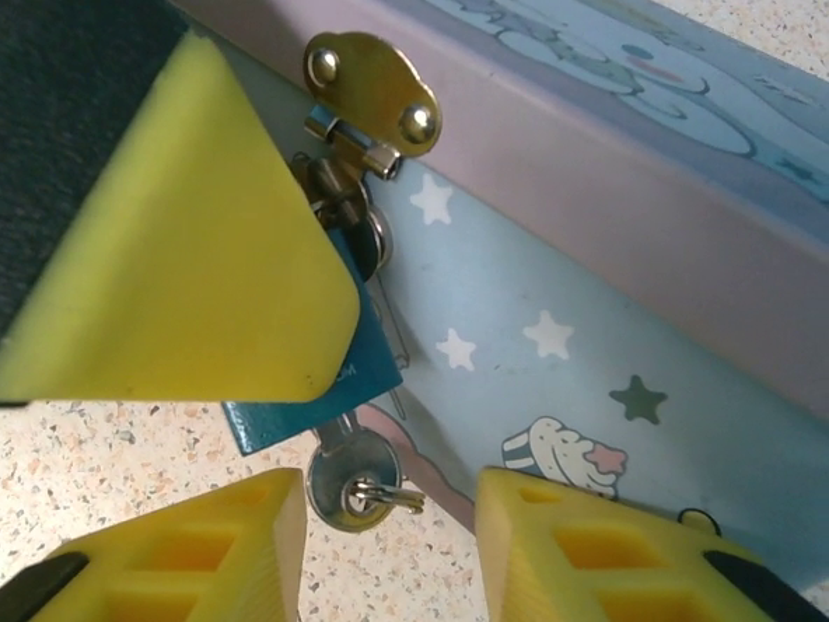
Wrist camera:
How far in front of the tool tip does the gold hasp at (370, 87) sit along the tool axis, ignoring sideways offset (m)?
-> 0.006 m.
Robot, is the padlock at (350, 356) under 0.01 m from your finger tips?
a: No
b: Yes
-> a: No
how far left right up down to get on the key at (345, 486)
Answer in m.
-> 0.007 m left, 0.011 m up.
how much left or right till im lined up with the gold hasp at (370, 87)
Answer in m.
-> 0.003 m left.
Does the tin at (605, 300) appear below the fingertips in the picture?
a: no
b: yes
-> a: no
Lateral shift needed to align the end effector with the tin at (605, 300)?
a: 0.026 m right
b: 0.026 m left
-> a: 0.026 m right
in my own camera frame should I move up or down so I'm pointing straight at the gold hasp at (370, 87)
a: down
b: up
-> b: up
